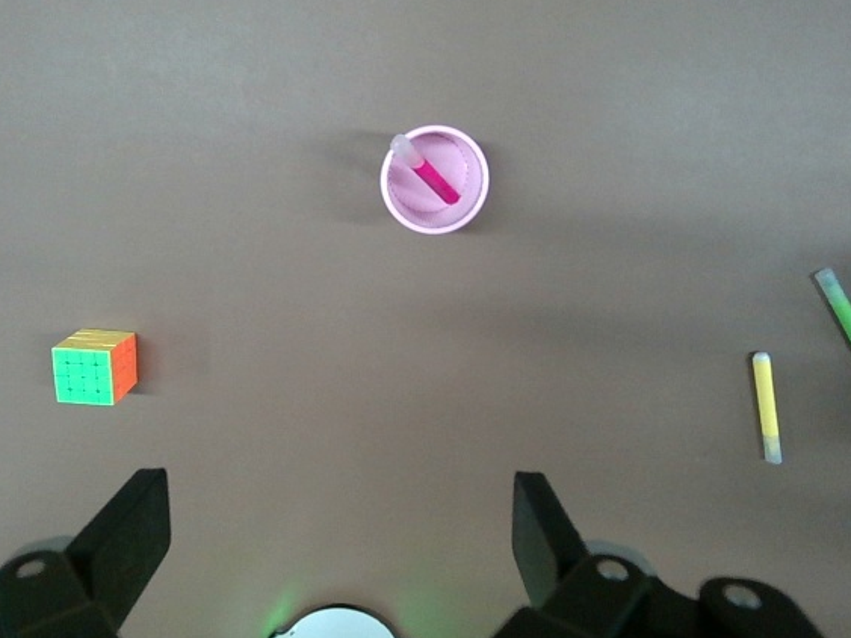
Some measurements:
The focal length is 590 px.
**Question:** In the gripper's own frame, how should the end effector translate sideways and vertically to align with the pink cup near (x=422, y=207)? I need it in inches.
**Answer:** right by 2.1 inches and up by 4.0 inches

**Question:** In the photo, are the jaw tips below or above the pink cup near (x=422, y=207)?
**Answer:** below

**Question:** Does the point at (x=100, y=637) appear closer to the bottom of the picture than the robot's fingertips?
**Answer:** yes

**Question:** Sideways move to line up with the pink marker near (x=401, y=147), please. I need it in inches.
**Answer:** right by 1.1 inches

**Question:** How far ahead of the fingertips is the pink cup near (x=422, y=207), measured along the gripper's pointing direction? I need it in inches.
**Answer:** 16.7 inches

